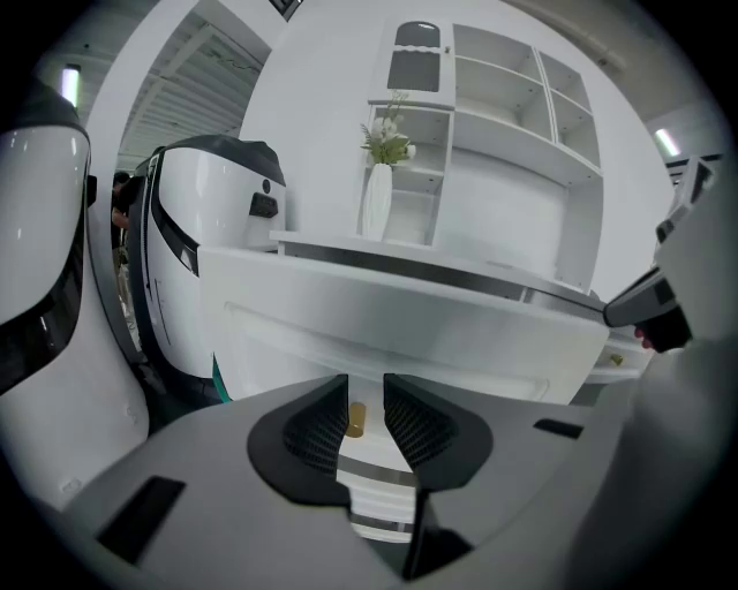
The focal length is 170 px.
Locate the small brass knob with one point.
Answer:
[355,418]

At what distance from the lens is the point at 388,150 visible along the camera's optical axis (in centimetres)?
39.0

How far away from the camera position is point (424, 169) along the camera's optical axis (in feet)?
1.556

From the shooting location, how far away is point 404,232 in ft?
2.495

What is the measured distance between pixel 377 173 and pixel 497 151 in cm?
62.5

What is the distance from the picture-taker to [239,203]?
0.441 m

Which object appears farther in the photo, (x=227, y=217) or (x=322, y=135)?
(x=322, y=135)

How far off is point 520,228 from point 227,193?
45.49 inches

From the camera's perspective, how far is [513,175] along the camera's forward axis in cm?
57.8

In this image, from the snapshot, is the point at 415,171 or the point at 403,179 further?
the point at 403,179

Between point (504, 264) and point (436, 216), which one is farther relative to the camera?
point (504, 264)

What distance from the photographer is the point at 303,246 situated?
0.806 ft

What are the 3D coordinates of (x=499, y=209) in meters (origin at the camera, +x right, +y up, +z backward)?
(0.598, 0.382, -0.640)

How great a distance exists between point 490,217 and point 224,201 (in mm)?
1022

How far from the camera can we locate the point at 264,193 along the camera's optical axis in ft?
1.765

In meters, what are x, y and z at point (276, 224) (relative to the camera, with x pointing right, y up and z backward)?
(-0.402, 0.298, -0.676)

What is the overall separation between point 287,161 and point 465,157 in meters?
0.929

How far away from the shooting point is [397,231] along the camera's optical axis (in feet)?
2.516
